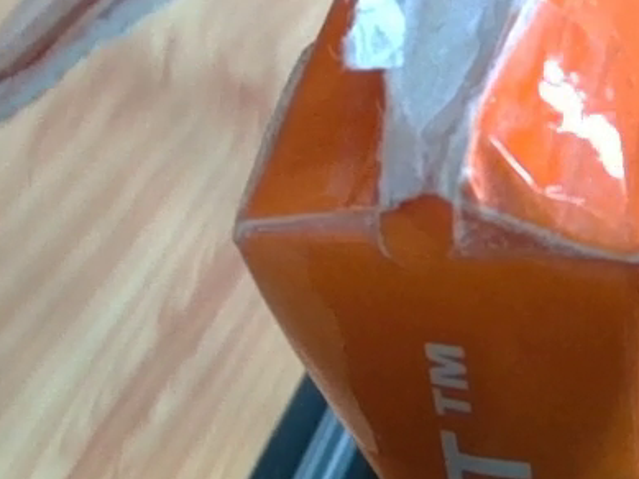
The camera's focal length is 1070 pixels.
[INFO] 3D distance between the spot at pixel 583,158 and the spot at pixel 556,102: 0.4cm
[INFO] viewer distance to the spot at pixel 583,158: 5.6cm
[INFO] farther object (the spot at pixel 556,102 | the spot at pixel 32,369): the spot at pixel 32,369
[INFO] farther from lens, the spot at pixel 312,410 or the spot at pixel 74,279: the spot at pixel 312,410
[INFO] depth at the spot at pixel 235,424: 48.4cm
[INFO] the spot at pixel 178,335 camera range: 47.2cm
